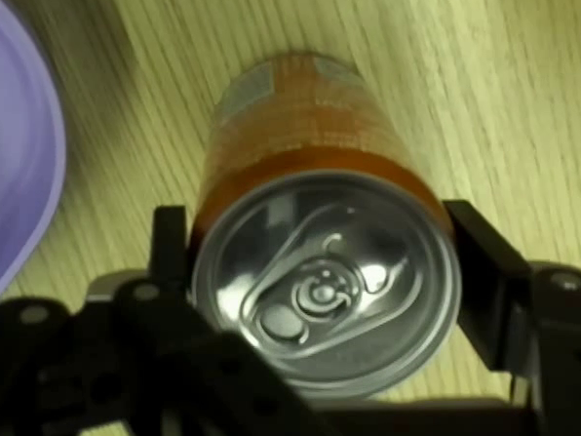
point <161, 257> depth from viewpoint: 13.8 centimetres
point <387, 341> camera distance: 15.3 centimetres
point <507, 63> vs point <268, 320> closest: Point <268, 320>
nearest pick (point <307, 276>, point <326, 54>): Point <307, 276>
point <564, 165> camera depth: 24.8 centimetres
3D distance between point <507, 63> and point <387, 341>: 12.0 centimetres
